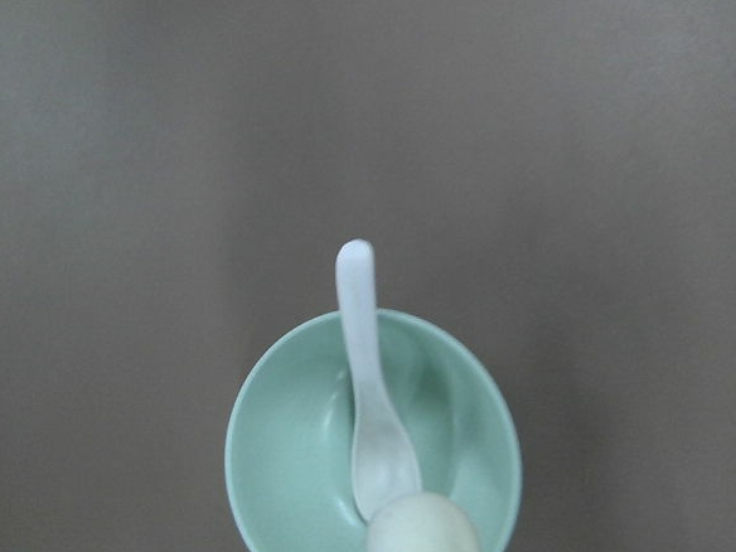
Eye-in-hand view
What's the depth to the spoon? approximately 282mm
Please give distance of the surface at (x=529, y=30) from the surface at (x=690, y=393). approximately 206mm
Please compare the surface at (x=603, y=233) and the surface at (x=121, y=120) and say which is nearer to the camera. the surface at (x=603, y=233)
